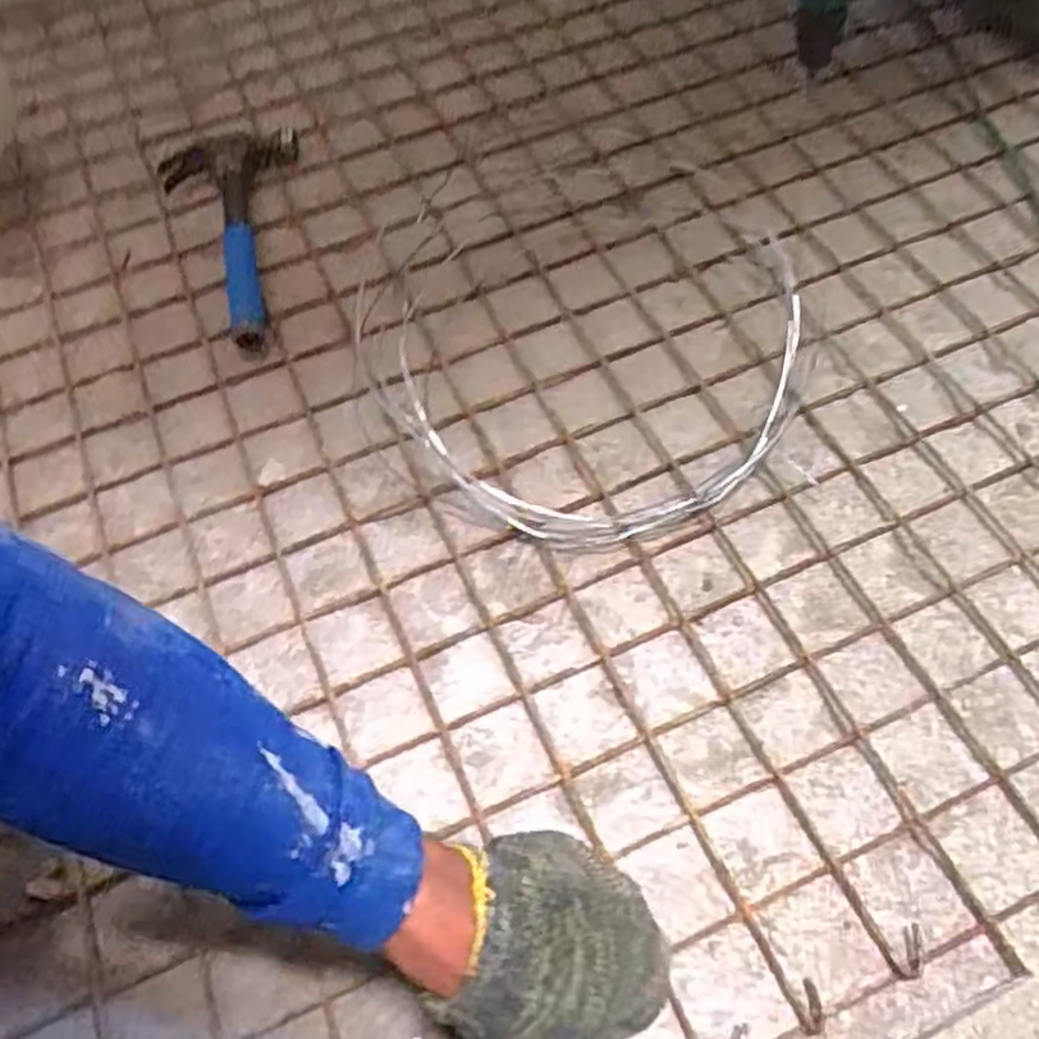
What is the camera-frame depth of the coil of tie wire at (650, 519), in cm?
66.3
